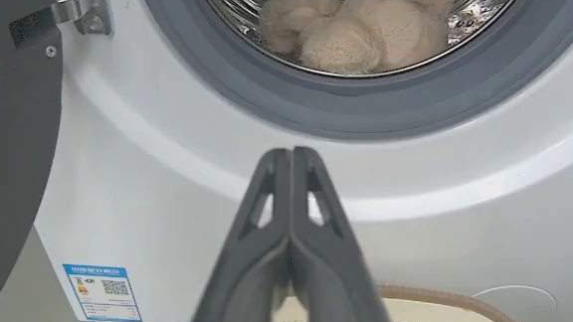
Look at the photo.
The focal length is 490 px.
the surface at (401, 175) distance from the surface at (295, 111) (centimetres)	11.6
farthest of the surface at (295, 111) and the surface at (555, 42)	surface at (295, 111)
farther one between the surface at (441, 175) and the surface at (78, 24)	surface at (441, 175)
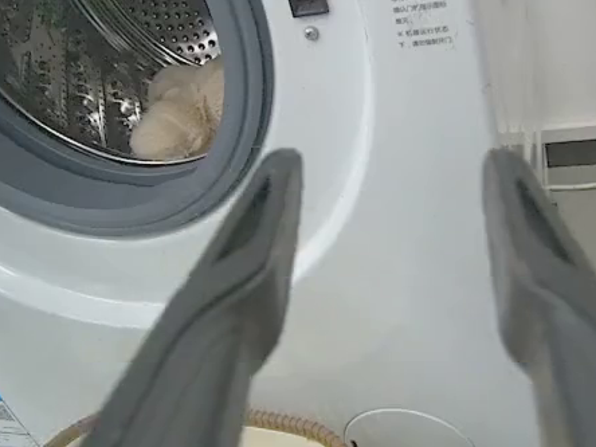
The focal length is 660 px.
the surface at (212, 167) distance from the surface at (61, 216) (centimetres)	16.3
farther one between the surface at (333, 290) and the surface at (22, 230)	surface at (22, 230)
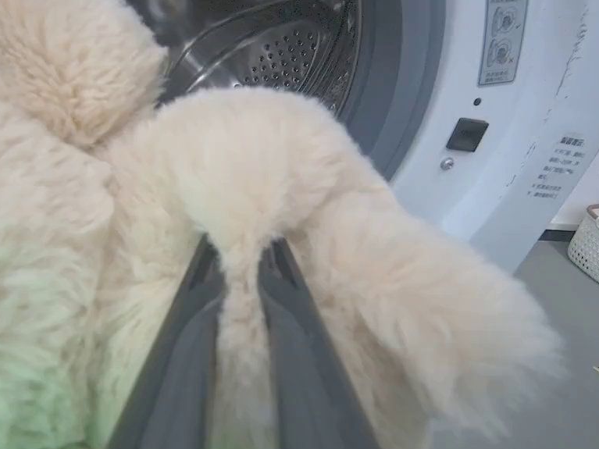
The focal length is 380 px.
the surface at (326, 33) distance from the surface at (564, 13) (centimetres)	40.0
farther one between the surface at (326, 33) and the surface at (509, 122)	surface at (326, 33)
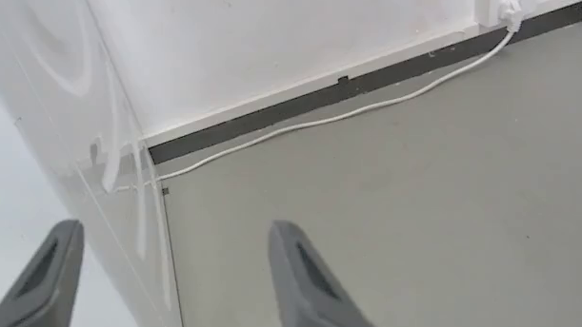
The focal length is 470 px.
the surface at (242, 32) distance from the surface at (265, 85) (centimetres)	11.3
